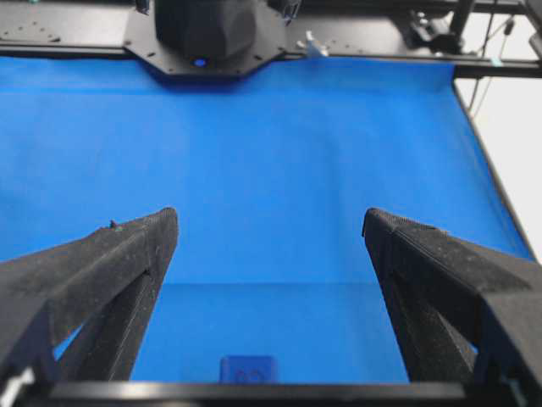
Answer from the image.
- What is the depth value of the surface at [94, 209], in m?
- 0.502 m
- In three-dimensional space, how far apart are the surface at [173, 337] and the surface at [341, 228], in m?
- 0.186 m
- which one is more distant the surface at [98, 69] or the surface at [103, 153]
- the surface at [98, 69]
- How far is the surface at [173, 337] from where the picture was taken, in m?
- 0.427 m
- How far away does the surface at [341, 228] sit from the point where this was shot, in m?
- 0.509 m
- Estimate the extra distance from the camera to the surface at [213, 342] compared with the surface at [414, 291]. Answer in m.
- 0.292 m
